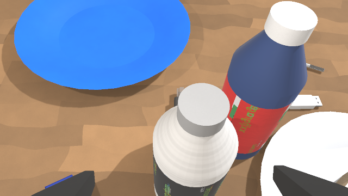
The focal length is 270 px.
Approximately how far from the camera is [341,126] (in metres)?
0.306

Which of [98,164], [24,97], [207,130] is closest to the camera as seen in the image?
[207,130]

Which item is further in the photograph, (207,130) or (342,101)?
(342,101)

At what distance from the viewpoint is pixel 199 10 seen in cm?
43.5

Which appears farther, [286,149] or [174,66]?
[174,66]

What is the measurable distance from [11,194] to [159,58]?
0.215 meters

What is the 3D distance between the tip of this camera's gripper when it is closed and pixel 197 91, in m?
0.048

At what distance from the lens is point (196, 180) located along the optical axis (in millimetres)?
176

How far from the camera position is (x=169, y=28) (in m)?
0.389

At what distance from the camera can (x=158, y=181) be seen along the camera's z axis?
0.220 meters

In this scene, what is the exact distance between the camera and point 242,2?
0.453 metres

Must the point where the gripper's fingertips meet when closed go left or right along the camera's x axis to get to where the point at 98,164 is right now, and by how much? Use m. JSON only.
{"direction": "left", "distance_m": 0.082}

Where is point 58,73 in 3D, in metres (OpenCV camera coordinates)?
(-0.136, -0.029, 0.325)

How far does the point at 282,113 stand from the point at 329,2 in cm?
34.3

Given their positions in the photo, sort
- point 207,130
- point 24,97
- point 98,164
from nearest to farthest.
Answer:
point 207,130, point 98,164, point 24,97

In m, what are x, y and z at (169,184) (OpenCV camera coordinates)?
(-0.004, 0.062, 0.198)

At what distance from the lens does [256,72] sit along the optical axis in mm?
197

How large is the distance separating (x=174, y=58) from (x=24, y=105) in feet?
0.603

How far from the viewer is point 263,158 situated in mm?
276

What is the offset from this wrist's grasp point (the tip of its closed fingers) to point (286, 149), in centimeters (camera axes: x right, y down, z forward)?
(11.1, 1.2, 13.9)

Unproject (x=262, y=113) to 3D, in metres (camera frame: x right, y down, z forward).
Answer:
(0.070, 0.013, 0.218)

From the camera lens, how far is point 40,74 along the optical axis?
31.5cm

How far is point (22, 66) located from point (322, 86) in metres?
0.386

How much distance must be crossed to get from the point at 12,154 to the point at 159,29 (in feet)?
0.791

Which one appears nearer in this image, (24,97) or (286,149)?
(286,149)

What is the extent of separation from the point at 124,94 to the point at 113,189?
11.5cm
